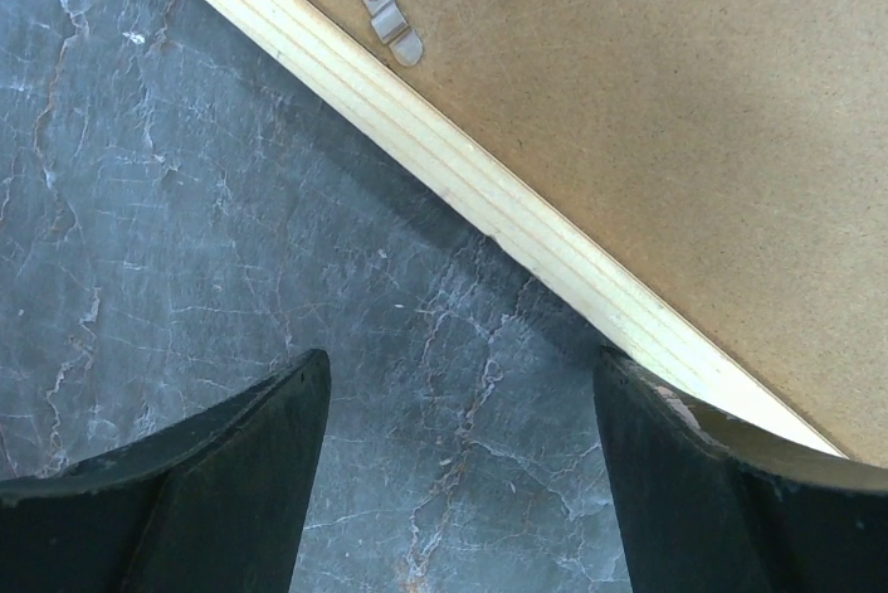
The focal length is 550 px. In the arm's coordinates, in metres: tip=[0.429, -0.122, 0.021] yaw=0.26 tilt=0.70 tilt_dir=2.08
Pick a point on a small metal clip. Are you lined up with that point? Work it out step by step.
Small metal clip: pixel (393, 29)
Where the gripper would land if it went straight down: (465, 350)
Gap right in the image ≈ -0.015 m
Gap up in the image ≈ 0.085 m
Image right, in the arm's axes = (cos(yaw), sin(yaw)) = (cos(0.26), sin(0.26)) = (0.966, 0.257)
Image up, in the arm's axes = (-sin(yaw), cos(yaw)) = (-0.257, 0.966)
Move = gap right × image right + gap up × image up = -0.015 × (0.966, 0.257) + 0.085 × (-0.257, 0.966) = (-0.036, 0.078) m
New position = tip + move = (0.429, -0.122) + (-0.036, 0.078) = (0.393, -0.044) m
Length of the move = √((-0.036)² + 0.078²) = 0.086 m
Lined up (within 0.02 m)? 0.086 ≥ 0.02, so no
